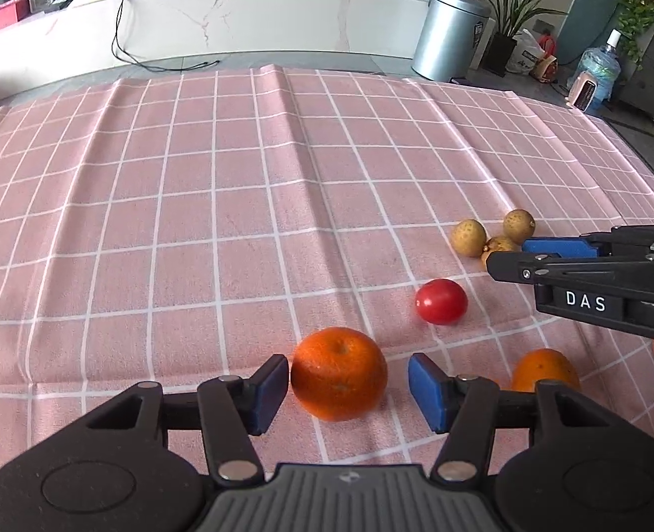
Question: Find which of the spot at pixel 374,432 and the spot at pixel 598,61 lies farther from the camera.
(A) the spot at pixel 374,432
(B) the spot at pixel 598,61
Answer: (B) the spot at pixel 598,61

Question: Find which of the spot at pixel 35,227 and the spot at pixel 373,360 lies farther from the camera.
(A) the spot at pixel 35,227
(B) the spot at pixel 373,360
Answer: (A) the spot at pixel 35,227

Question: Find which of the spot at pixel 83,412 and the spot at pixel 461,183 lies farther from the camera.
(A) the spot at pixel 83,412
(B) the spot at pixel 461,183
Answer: (B) the spot at pixel 461,183

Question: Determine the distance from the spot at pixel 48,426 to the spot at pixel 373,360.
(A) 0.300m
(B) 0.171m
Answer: (B) 0.171m

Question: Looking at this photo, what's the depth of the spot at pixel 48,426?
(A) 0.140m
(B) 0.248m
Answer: (A) 0.140m

